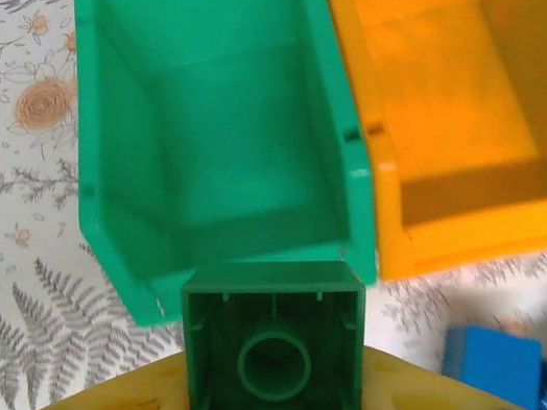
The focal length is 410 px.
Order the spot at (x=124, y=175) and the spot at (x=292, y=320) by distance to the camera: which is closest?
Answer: the spot at (x=292, y=320)
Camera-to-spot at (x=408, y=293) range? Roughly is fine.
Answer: 22cm
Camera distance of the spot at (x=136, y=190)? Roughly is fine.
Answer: 21cm
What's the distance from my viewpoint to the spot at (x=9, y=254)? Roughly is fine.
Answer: 25cm
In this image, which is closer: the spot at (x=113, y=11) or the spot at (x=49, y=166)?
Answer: the spot at (x=113, y=11)
